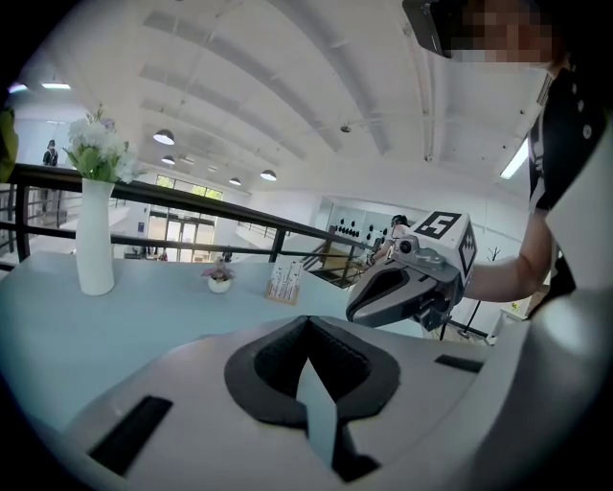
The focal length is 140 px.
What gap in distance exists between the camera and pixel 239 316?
30.8cm

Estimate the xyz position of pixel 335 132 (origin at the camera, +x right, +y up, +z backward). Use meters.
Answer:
(0.785, 3.054, -3.335)

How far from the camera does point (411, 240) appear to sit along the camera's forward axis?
0.548 ft

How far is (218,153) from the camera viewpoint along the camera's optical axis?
462.7 centimetres

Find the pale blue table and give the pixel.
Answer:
(57,337)

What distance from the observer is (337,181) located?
167.08 inches

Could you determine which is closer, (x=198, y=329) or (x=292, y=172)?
(x=198, y=329)

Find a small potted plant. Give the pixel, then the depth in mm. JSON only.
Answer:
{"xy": [219, 279], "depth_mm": 346}

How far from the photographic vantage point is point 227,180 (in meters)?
5.696

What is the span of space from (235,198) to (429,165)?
7.229 meters

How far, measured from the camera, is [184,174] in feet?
15.188

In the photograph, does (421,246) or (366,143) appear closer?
(421,246)

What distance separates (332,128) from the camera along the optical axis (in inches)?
125.31

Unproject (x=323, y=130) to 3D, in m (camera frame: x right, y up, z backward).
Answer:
(0.445, 3.104, -3.338)

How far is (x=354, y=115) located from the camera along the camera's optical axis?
98.12 inches

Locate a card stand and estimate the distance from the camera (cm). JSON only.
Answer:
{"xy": [284, 281], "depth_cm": 45.2}

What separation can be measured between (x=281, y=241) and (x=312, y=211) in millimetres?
3923

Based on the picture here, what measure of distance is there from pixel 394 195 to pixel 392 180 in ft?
1.354

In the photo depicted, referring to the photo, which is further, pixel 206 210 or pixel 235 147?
pixel 235 147

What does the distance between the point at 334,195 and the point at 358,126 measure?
2.042m
